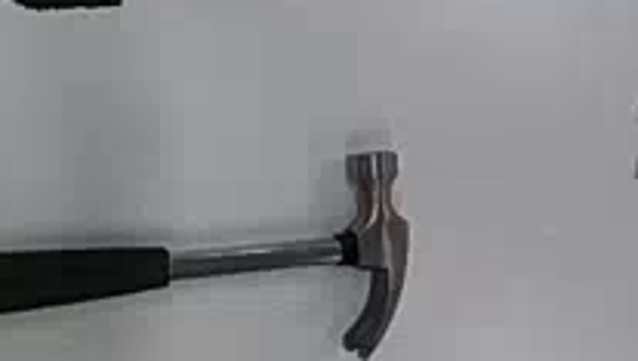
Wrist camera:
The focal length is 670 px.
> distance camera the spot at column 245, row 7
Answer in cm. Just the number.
30.4
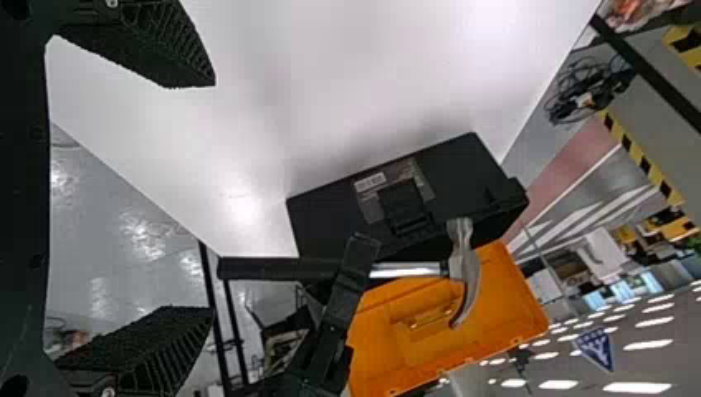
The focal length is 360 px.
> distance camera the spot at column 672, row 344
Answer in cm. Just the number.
529.0
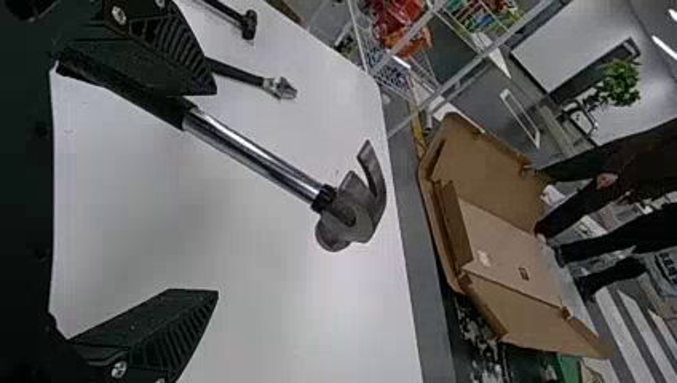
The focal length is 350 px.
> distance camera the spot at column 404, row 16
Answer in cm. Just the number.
144.5
